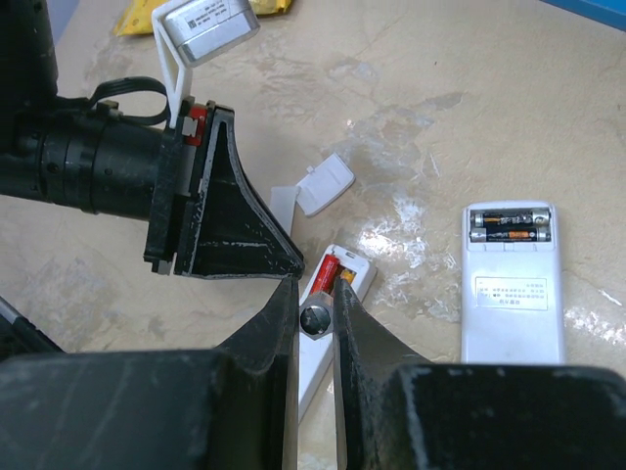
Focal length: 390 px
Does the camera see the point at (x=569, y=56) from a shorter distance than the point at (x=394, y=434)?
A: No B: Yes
A
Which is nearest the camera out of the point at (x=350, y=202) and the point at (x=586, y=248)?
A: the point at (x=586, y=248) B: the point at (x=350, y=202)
A
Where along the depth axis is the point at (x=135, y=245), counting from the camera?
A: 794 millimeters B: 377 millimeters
B
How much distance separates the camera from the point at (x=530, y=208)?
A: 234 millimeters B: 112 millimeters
A
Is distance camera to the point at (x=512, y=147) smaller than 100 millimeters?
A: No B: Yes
A
